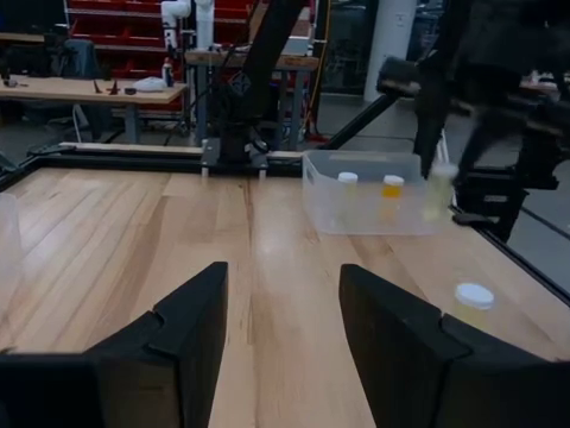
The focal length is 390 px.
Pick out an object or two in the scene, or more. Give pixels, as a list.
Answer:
- clear bin (324, 208)

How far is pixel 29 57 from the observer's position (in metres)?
2.218

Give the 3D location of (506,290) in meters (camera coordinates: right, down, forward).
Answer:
(0.249, 0.087, 0.450)

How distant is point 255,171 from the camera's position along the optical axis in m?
0.726

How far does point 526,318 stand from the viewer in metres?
0.406

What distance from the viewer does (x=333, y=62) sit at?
425.8 centimetres

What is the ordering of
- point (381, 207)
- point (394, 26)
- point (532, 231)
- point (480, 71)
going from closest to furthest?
point (480, 71) → point (381, 207) → point (532, 231) → point (394, 26)

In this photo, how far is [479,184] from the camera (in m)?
0.740

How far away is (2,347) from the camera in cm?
28.4

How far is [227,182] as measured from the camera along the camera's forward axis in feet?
2.233

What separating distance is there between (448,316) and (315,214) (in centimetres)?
46.6

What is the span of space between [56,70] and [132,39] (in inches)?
39.81

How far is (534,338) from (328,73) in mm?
4277

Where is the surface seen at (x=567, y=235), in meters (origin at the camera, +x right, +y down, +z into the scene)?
(1.578, 0.125, 2.264)

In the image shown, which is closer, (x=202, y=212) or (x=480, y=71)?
(x=480, y=71)

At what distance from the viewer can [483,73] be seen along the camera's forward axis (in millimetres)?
350

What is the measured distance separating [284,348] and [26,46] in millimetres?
2729

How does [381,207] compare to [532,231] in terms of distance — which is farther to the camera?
[532,231]
